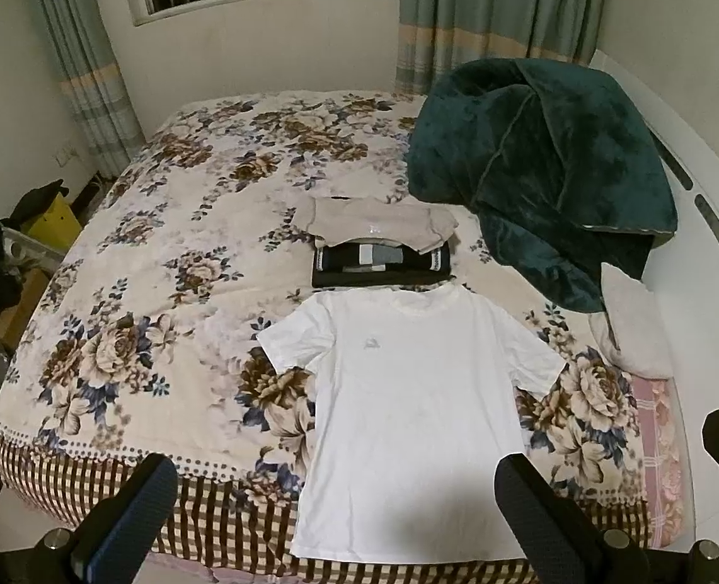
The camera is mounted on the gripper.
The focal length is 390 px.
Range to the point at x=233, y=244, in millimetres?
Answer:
976 mm.
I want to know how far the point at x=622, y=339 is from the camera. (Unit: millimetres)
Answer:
751 mm.
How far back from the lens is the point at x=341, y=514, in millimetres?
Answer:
575 mm.
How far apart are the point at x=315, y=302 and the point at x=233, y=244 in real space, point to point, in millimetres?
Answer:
303 mm.
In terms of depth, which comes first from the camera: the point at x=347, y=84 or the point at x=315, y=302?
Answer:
The point at x=315, y=302.
